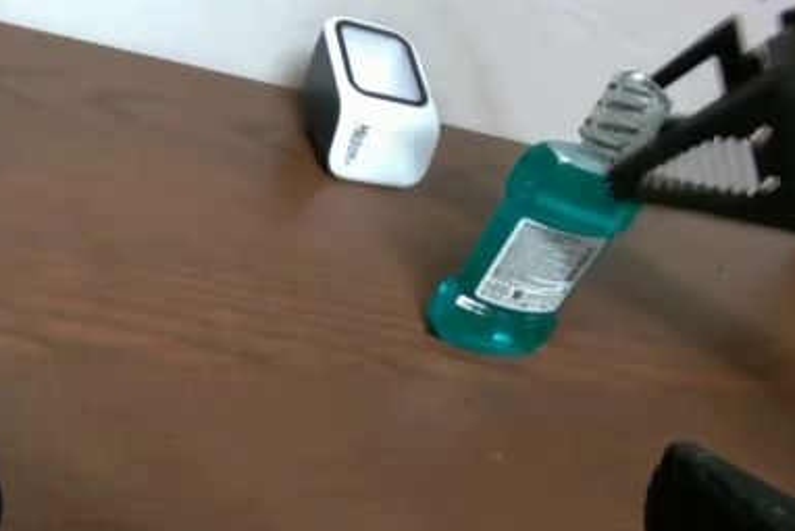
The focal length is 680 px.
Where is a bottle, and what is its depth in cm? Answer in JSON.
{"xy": [560, 217], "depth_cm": 34.1}
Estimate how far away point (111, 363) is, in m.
0.30
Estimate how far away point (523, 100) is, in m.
0.68
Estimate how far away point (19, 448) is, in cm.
25.4
